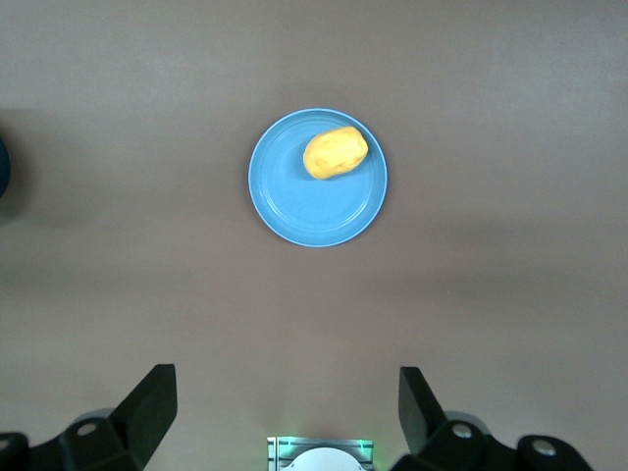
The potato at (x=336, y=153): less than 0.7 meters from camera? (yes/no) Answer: yes
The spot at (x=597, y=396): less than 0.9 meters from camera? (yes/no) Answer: yes
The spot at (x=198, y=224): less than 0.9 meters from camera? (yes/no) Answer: yes
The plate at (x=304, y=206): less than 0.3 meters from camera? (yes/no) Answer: no
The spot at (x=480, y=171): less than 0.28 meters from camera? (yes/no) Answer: no
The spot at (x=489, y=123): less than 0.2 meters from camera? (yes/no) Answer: no
